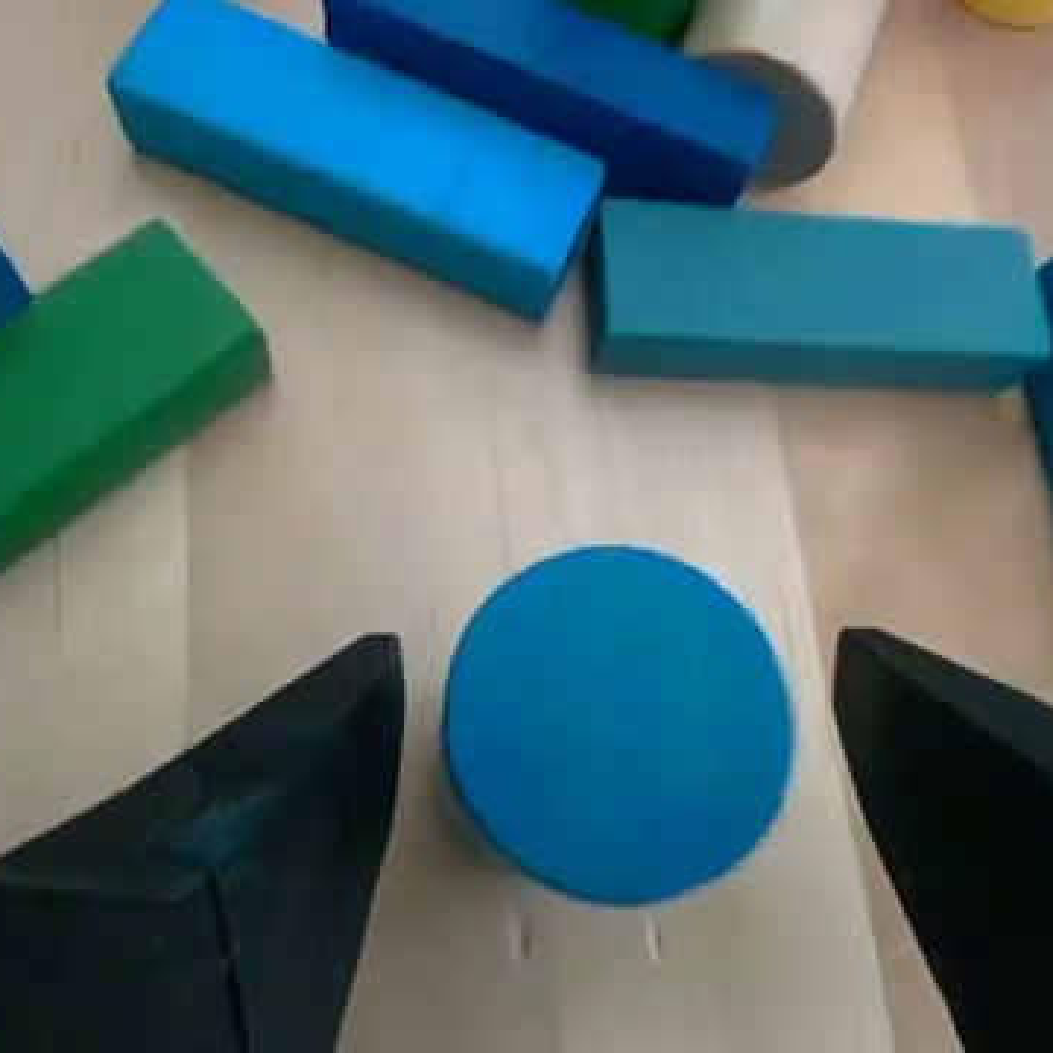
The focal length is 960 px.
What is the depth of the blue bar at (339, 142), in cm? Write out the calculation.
Real size ≈ 7.4 cm
Endpoints: (128, 52), (577, 244)
Size in the image = √((577 - 128)² + (244 - 52)²) = 488 px
Depth = focal length · real size / size in the image = 960 · 7.4 / 488 = 14.6 cm
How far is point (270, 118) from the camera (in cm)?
14.2
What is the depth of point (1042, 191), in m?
0.177
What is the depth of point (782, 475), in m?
0.153
